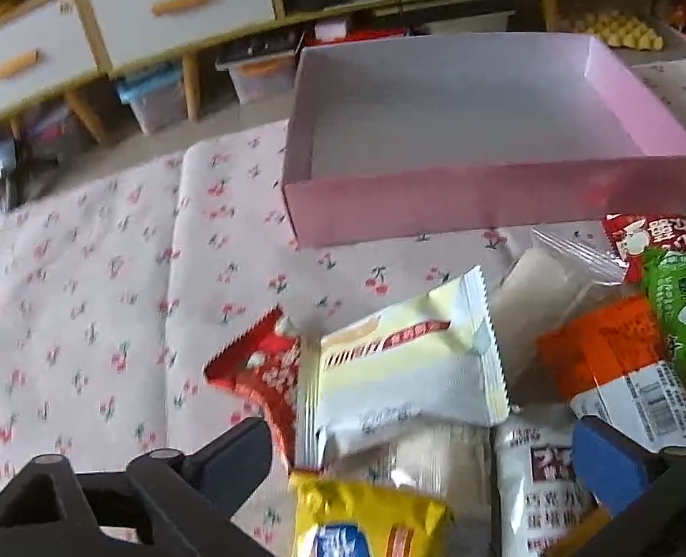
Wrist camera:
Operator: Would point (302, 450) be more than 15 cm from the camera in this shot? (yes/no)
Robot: yes
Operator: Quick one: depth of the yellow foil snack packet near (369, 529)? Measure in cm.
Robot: 16.1
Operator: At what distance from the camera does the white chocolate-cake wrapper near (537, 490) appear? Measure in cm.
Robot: 16.5
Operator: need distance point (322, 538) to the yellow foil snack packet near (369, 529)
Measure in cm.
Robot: 1.7
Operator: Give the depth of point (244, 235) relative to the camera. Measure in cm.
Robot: 32.8
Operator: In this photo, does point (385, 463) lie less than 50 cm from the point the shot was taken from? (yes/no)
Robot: yes
